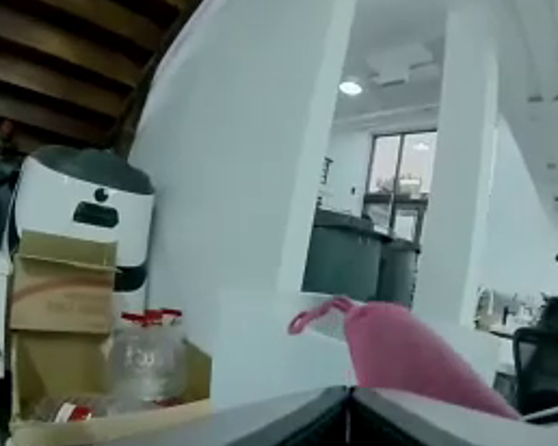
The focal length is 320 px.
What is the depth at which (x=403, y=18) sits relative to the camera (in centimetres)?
484.5

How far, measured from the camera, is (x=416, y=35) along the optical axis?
5182 millimetres

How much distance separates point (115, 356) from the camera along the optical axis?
988 millimetres

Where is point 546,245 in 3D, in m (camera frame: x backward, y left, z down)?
(-4.683, -4.802, 0.402)

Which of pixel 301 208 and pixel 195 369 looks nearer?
pixel 301 208

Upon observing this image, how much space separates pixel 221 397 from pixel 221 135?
3.329 feet

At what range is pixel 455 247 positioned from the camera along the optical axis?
1304 mm

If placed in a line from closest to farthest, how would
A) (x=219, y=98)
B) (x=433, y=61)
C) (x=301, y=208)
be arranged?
(x=301, y=208) → (x=219, y=98) → (x=433, y=61)

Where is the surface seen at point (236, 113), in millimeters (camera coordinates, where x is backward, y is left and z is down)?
(-1210, 165, -407)

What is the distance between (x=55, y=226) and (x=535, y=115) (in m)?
3.587

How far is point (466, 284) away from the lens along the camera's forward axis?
1.241 metres

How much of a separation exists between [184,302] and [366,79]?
6.662 m

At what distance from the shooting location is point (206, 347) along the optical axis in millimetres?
1071

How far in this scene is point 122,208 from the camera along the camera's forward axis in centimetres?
124.8

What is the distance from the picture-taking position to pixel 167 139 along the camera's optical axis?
1.723 m

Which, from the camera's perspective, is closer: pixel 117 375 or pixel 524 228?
pixel 117 375

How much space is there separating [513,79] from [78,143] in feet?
10.677

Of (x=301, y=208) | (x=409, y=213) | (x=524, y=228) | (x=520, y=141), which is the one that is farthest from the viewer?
(x=409, y=213)

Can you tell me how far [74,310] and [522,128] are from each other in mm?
3678

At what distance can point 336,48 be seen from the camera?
37.04 inches

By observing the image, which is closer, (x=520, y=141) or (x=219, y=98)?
(x=219, y=98)

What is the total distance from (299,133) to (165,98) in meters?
1.389

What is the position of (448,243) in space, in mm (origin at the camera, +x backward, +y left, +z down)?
(-1331, -757, 92)
